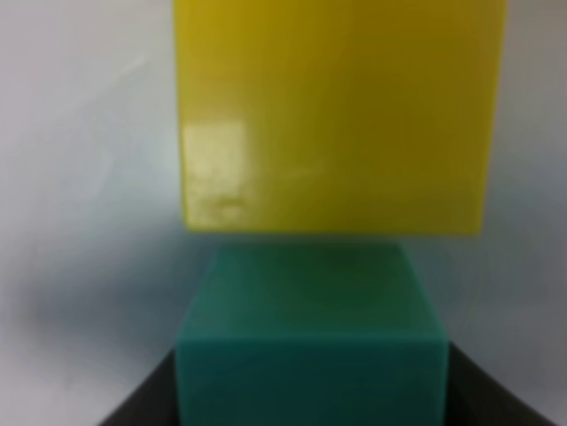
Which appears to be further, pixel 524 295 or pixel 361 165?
pixel 524 295

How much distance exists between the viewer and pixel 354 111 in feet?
0.29

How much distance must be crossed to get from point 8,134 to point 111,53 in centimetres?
3.0

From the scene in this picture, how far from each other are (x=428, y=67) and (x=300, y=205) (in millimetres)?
31

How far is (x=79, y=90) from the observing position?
117 millimetres

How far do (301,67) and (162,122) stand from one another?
4.2 cm

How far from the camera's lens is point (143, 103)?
4.63 inches

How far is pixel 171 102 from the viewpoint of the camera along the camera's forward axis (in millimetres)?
117

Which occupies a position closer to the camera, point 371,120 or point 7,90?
point 371,120

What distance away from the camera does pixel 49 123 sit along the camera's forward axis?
0.12 metres

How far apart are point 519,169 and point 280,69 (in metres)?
0.06

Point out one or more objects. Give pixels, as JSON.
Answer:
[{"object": "teal block", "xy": [310, 347]}]

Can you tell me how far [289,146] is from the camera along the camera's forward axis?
0.300ft

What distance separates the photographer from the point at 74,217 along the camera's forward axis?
0.12 meters

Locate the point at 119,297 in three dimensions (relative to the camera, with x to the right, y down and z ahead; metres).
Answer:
(-0.040, 0.020, 0.130)

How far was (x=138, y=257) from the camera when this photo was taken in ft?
0.42

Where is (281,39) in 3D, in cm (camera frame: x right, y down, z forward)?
(-0.1, -2.8, 8.7)

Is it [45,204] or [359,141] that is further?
[45,204]
